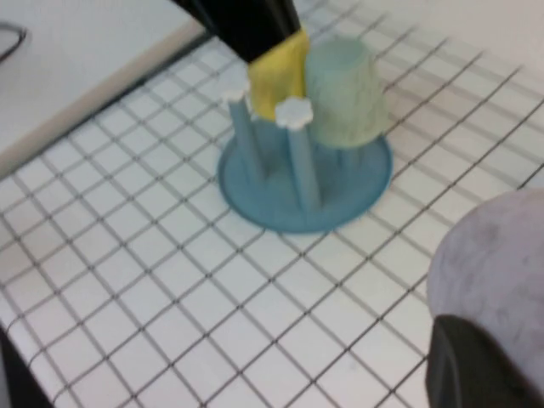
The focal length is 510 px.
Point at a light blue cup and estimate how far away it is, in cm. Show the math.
Pixel: (344, 93)
Opposite edges: (340, 39), (351, 147)
Size in pixels = √((351 − 340)² + (147 − 39)²) = 109 px
Physical size ≈ 9.7 cm
Depth = focal length × physical size ÷ size in pixels = 510 × 9.7 ÷ 109 = 45.4 cm
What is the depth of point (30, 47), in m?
0.77
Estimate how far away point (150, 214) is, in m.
0.55
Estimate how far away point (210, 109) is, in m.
0.63
